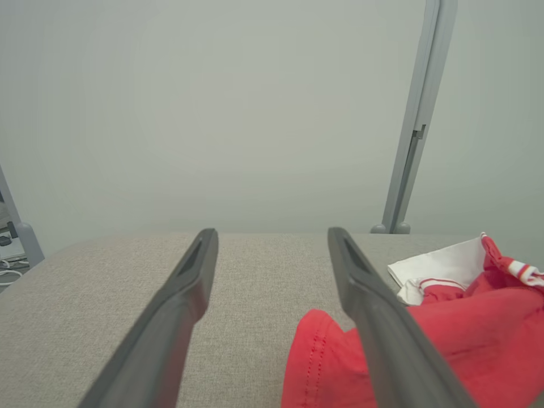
Say the depth of the spot at column 71, row 379. Roughly is fine. Spell it out.
Answer:
two hundred nine millimetres
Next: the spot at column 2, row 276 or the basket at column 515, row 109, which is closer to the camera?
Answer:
basket not found
Need depth of the spot at column 255, row 212 from the camera. Roughly is fine. Spell it out.
Answer:
seven hundred thirty-three millimetres
Does this frame include the grey post? Answer yes or no.
Answer:
yes
